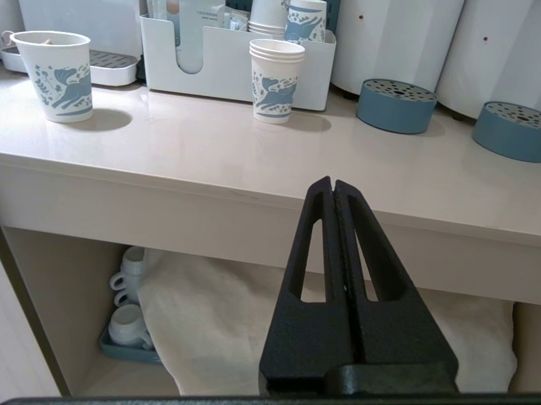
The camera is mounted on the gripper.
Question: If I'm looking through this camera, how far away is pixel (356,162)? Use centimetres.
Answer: 44.5 cm

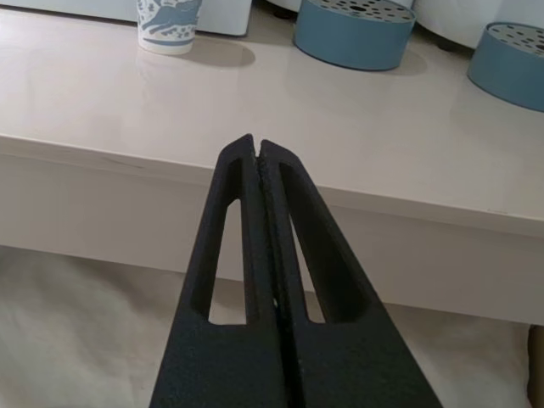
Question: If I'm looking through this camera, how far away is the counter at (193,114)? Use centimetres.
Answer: 41.7 cm

